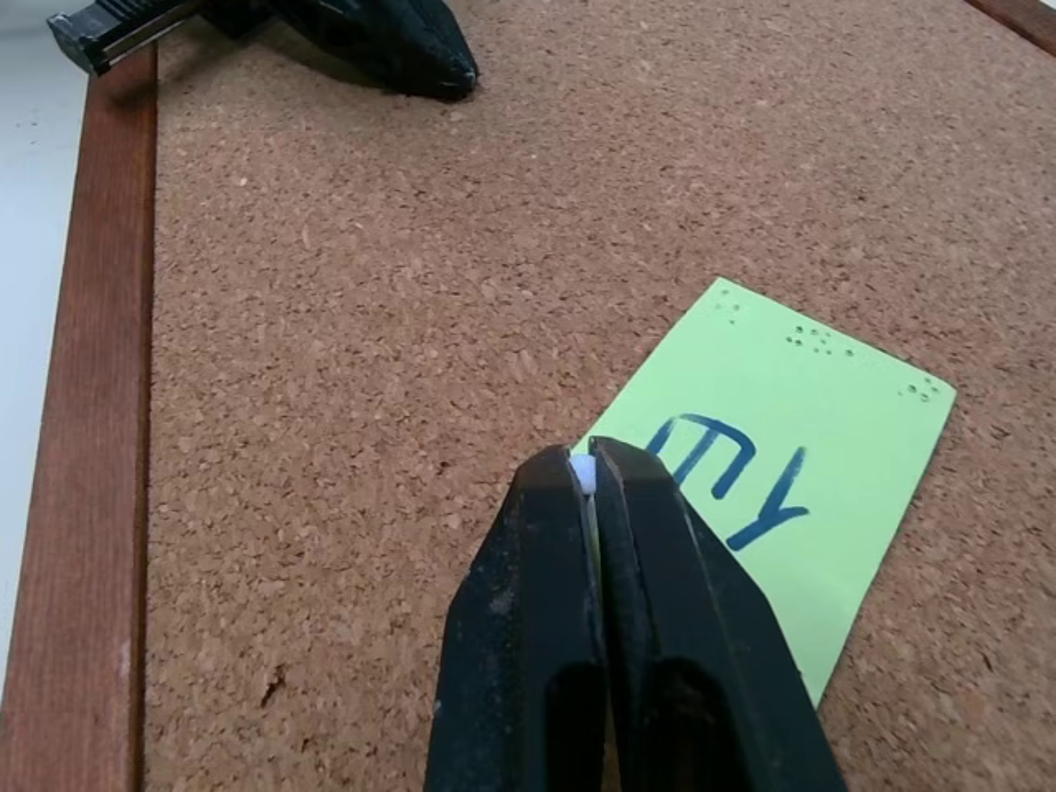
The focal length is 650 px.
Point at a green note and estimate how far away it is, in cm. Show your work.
Location: (794, 433)
Opposite edges: (603, 414), (887, 546)
Apparent size = √((887 - 603)² + (546 - 414)²) = 313 px
Physical size ≈ 5.2 cm
Distance from the camera = focal length × physical size / apparent size = 650 × 5.2 / 313 = 10.8 cm
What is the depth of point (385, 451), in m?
0.115
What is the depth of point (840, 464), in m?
0.113
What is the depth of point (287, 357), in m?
0.127
